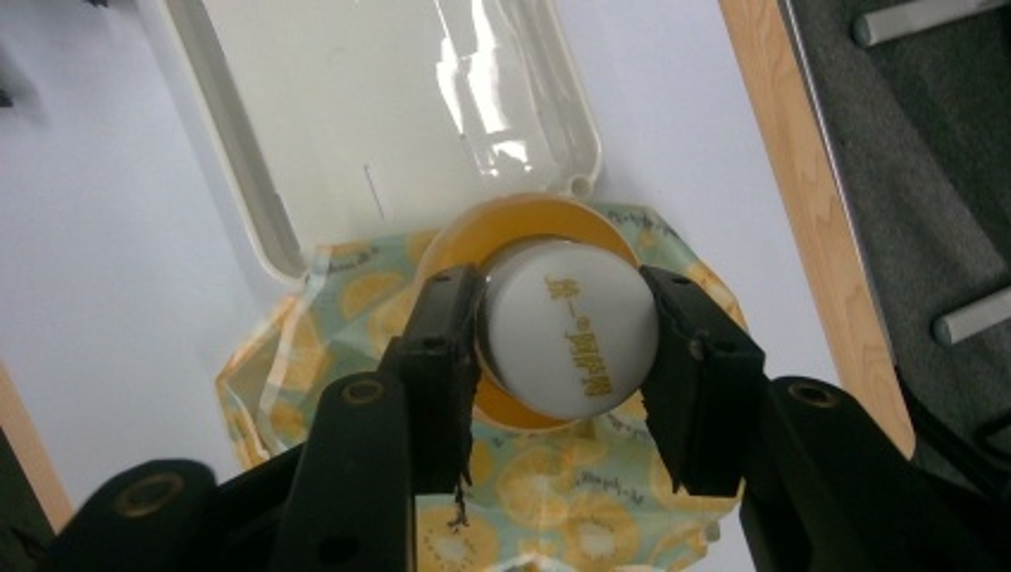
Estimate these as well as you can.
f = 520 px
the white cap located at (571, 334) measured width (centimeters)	3.1
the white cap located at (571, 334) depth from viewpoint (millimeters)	89
